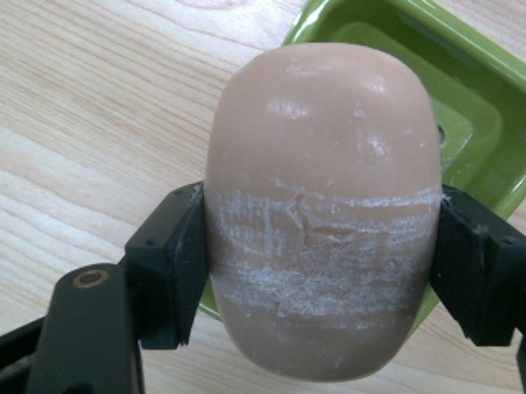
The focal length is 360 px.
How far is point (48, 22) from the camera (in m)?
0.14
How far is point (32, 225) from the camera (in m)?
0.17
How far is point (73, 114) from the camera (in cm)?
15.3
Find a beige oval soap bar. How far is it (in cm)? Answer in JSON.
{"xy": [324, 189], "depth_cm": 7.5}
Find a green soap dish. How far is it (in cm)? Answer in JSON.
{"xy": [495, 102], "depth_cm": 12.3}
